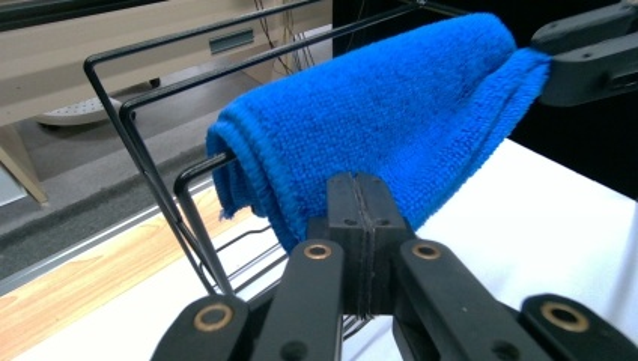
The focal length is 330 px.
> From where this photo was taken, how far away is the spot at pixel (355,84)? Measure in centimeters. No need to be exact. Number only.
13
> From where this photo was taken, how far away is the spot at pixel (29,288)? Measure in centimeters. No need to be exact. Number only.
36
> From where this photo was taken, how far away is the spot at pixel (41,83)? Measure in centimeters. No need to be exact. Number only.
104
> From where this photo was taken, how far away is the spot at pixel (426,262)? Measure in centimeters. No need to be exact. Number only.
7
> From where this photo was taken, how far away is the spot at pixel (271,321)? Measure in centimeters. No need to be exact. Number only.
5
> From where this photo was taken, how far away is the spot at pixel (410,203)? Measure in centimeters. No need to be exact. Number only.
12
